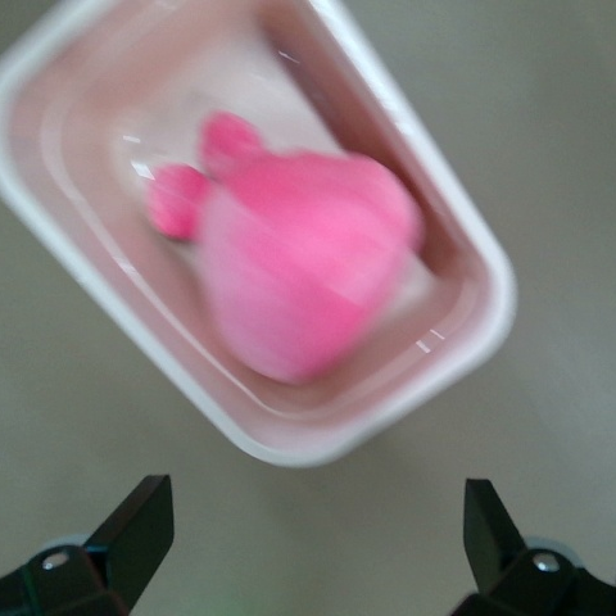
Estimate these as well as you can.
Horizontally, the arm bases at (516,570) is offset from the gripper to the right.
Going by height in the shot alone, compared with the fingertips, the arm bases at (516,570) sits lower.
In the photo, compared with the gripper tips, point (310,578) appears lower.
